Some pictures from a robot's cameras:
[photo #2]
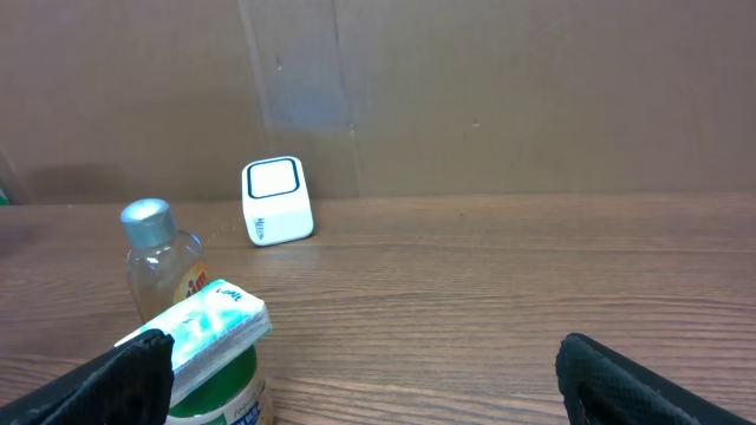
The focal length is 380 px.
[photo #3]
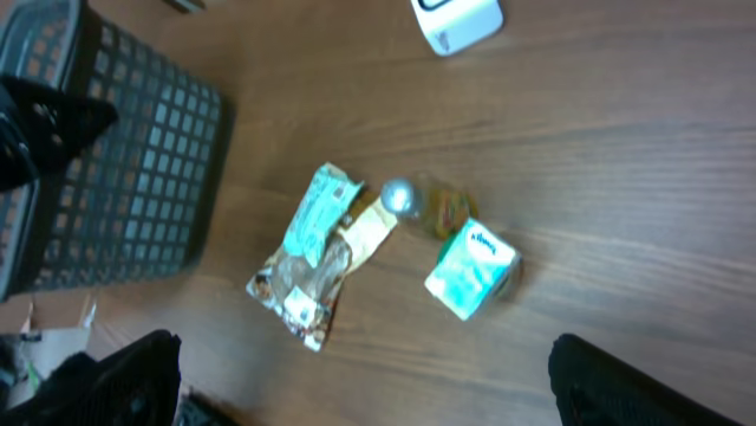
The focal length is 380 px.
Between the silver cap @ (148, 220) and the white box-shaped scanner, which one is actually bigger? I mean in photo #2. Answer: The white box-shaped scanner.
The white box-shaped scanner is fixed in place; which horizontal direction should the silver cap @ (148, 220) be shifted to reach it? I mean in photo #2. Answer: Right.
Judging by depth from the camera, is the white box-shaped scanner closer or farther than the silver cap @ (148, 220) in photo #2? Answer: Farther.
